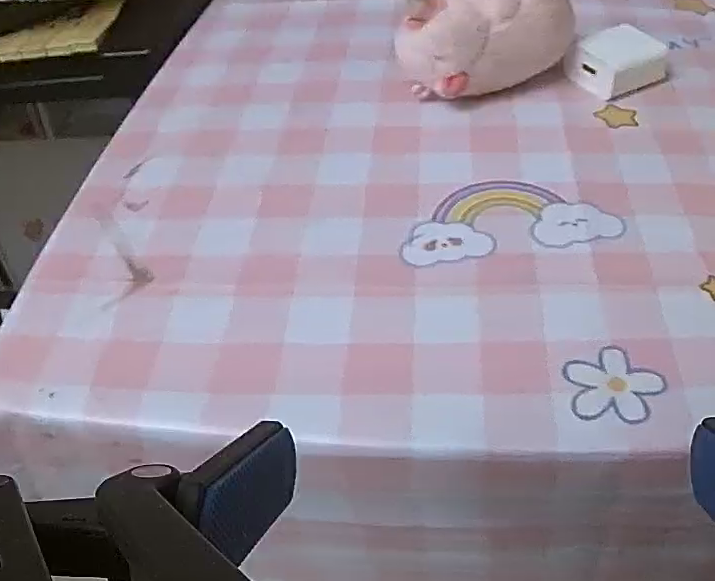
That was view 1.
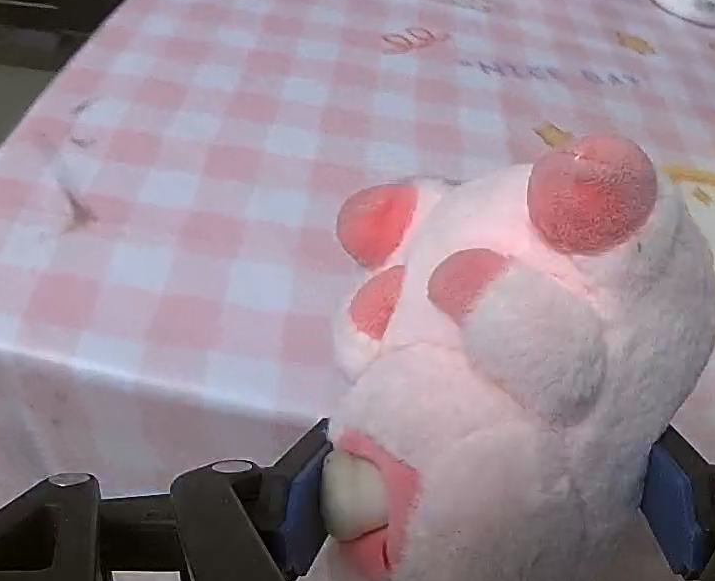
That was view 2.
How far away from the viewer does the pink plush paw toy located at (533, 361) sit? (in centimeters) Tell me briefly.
Roughly 10.9 cm.
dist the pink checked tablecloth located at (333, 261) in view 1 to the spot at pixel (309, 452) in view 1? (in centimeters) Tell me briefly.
Roughly 9.7 cm in a straight line.
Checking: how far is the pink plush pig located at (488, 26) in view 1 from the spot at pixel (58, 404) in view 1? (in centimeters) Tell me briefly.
Roughly 28.8 cm in a straight line.
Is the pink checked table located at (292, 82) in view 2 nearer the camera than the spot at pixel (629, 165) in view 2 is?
no
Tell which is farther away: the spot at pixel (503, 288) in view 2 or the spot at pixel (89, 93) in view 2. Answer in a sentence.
The spot at pixel (89, 93) in view 2 sits farther back.
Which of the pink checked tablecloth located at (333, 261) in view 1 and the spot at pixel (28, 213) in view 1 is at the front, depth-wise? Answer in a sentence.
The pink checked tablecloth located at (333, 261) in view 1 is closer.
